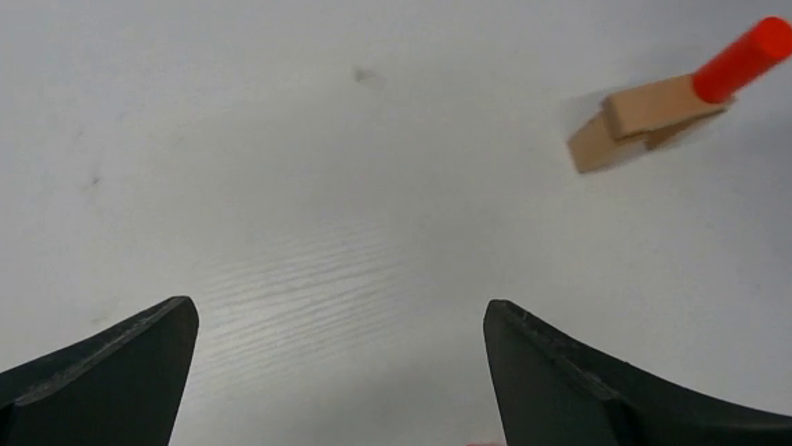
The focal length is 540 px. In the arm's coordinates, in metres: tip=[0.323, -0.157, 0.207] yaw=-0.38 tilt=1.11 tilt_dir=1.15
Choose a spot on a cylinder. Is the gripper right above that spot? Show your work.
Cylinder: pixel (746, 59)
Where the gripper would land: (328, 343)
Offset right in the image ~ 0.213 m
Offset up in the image ~ 0.141 m
Image right, in the arm's axes = (cos(yaw), sin(yaw)) = (cos(-0.38), sin(-0.38)) = (0.929, -0.371)
Image up, in the arm's axes = (-sin(yaw), cos(yaw)) = (0.371, 0.929)
Move = offset right * image right + offset up * image up = 0.213 * (0.929, -0.371) + 0.141 * (0.371, 0.929) = (0.250, 0.052) m
Target = tip + move = (0.323, -0.157) + (0.250, 0.052) = (0.573, -0.105) m
Length of the move = sqrt(0.250**2 + 0.052**2) = 0.255 m
Lined up (within 0.02 m)? 0.255 >= 0.02, so no
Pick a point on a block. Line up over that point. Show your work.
Block: pixel (632, 124)
Where the gripper would land: (328, 343)
Offset right in the image ~ 0.172 m
Offset up in the image ~ 0.122 m
Image right, in the arm's axes = (cos(yaw), sin(yaw)) = (cos(-0.38), sin(-0.38)) = (0.929, -0.371)
Image up, in the arm's axes = (-sin(yaw), cos(yaw)) = (0.371, 0.929)
Move = offset right * image right + offset up * image up = 0.172 * (0.929, -0.371) + 0.122 * (0.371, 0.929) = (0.205, 0.050) m
Target = tip + move = (0.323, -0.157) + (0.205, 0.050) = (0.528, -0.107) m
Length of the move = sqrt(0.205**2 + 0.050**2) = 0.211 m
Lined up to begin with (within 0.02 m)? 0.211 >= 0.02, so no
